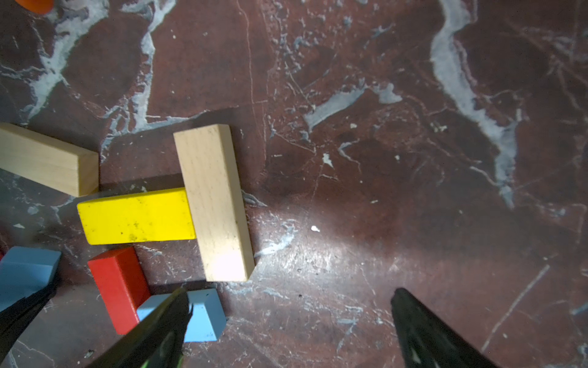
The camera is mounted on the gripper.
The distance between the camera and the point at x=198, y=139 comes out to 4.6 inches.
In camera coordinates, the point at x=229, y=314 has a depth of 6.1 inches.
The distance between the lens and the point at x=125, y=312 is 6.2 inches.
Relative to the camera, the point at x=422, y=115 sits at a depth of 4.1 inches.
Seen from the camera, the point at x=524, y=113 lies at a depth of 3.8 inches.
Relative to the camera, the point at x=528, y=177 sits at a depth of 3.9 inches.
